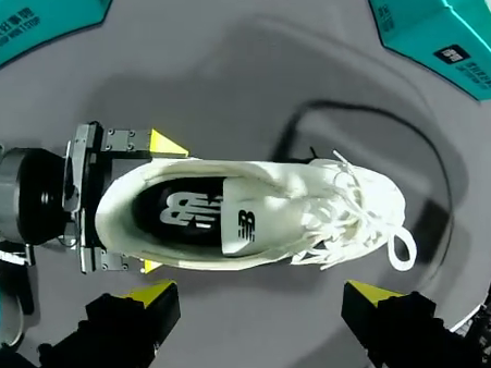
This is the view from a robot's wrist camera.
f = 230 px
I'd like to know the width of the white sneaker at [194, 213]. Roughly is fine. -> Around 0.07m.
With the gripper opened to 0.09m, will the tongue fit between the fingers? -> Yes.
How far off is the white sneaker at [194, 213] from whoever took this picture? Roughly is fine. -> Around 0.19m.
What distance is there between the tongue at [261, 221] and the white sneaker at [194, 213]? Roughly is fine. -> Around 0.07m.
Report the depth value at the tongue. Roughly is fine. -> Around 0.16m.
